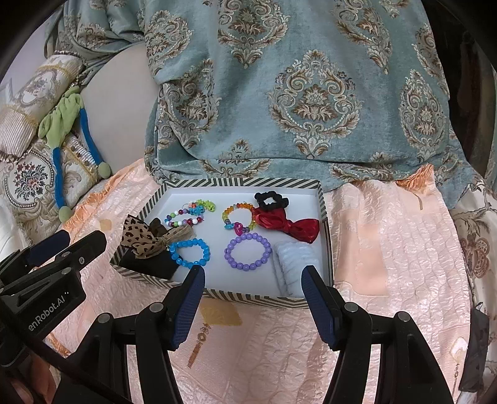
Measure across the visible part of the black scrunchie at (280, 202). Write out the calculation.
Actual size: about 5.4 cm
Edges: (257, 202), (287, 198)
Size in pixels = sqrt((287 - 257)^2 + (202 - 198)^2) = 30 px
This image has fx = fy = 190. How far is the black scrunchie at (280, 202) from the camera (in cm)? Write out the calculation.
Distance = focal length * actual size / size in pixels = 190 * 5.4 / 30 = 34.2 cm
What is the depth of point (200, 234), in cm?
31.9
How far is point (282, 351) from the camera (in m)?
0.174
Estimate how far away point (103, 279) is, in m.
0.261
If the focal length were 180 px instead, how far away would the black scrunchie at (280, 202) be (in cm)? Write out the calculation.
Distance = focal length * actual size / size in pixels = 180 * 5.4 / 30 = 32.4 cm
